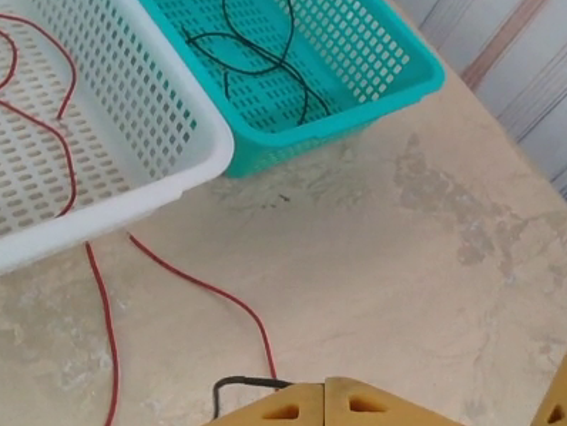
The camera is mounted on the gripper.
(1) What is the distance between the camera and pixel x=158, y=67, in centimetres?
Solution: 43.5 centimetres
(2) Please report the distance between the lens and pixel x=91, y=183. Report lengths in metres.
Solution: 0.462 metres
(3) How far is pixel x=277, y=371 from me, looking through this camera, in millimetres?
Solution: 436 millimetres
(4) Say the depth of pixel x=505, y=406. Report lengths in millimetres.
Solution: 488 millimetres
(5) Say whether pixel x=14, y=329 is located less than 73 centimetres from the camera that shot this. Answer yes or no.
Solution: yes
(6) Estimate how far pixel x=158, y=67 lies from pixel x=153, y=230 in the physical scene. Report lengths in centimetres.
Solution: 13.1 centimetres
